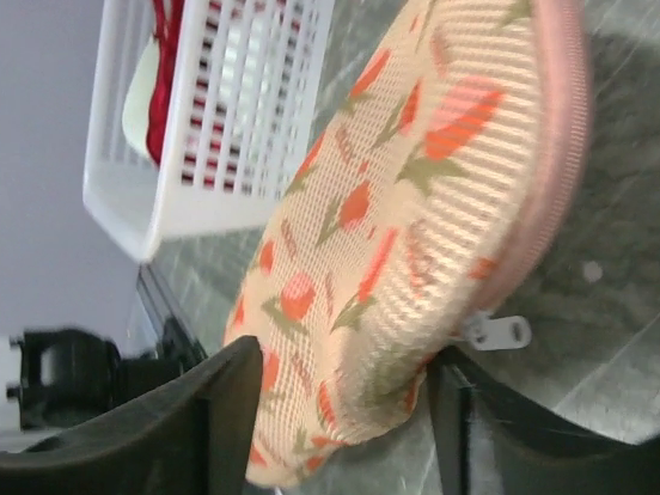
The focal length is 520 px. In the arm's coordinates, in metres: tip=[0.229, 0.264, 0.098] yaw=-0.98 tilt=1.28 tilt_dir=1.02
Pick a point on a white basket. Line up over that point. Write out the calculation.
White basket: pixel (286, 38)
Going straight down, the gripper lands at: (540, 358)
Gap right in the image ~ -0.134 m
Gap up in the image ~ 0.198 m
Image right, in the arm's axes = (cos(yaw), sin(yaw)) = (cos(-0.98), sin(-0.98)) = (0.557, -0.830)
Image up, in the arm's axes = (-sin(yaw), cos(yaw)) = (0.830, 0.557)
Move = gap right * image right + gap up * image up = -0.134 * (0.557, -0.830) + 0.198 * (0.830, 0.557) = (0.090, 0.222) m
Target = tip + move = (0.229, 0.264) + (0.090, 0.222) = (0.319, 0.486) m
Length of the move = sqrt(0.090**2 + 0.222**2) = 0.240 m
Lined up before the move (within 0.02 m)? 0.240 >= 0.02, so no
